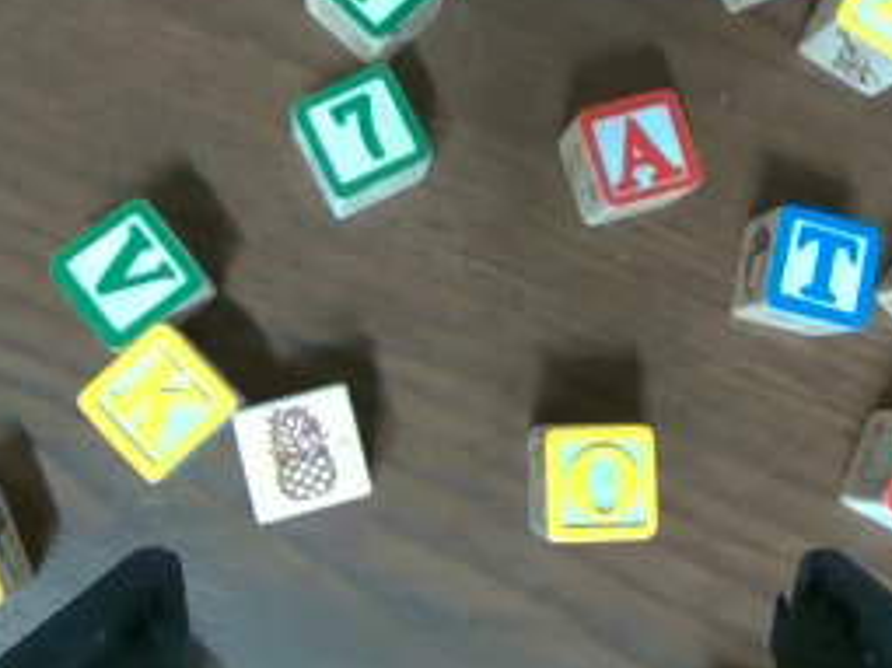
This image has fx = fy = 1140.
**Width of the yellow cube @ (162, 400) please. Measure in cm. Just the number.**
3.1

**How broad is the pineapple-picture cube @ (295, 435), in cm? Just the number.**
2.9

